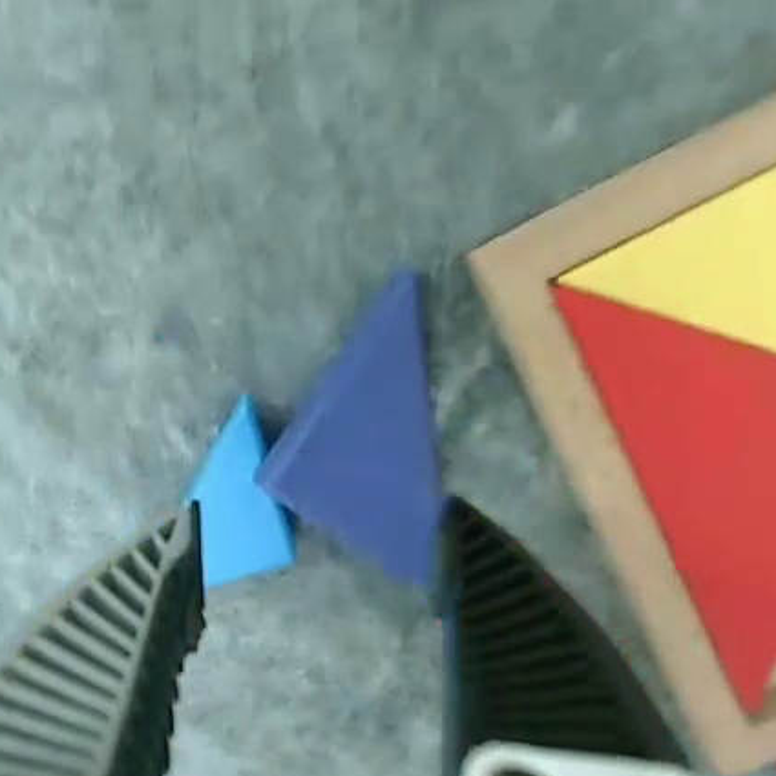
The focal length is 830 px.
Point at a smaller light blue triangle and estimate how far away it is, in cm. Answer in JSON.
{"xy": [243, 506], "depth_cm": 15.4}
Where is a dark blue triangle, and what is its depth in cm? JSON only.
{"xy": [360, 444], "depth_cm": 14.7}
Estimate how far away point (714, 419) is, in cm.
15.2
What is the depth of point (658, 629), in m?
0.165
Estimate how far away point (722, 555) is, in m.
0.159
